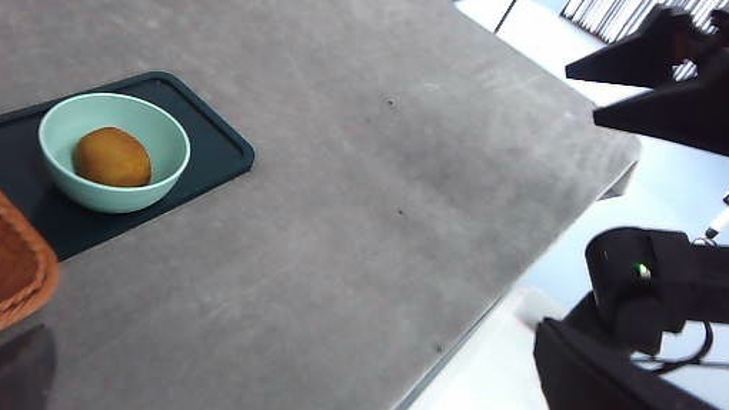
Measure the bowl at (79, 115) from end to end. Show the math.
Physical span ≈ 12.0 cm
Opposite edges: (43, 152), (189, 152)
Span in pixels = 189 - 43 = 146 px
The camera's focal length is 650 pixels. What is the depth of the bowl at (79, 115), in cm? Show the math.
Depth = focal length × physical span / span in pixels = 650 × 12.0 / 146 = 53.4 cm
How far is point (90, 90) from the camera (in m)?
0.66
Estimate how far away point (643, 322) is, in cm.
51.4
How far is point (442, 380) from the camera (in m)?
0.54
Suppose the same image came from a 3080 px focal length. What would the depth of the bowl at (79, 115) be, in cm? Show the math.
Depth = focal length × physical span / span in pixels = 3080 × 12.0 / 146 = 253.2 cm
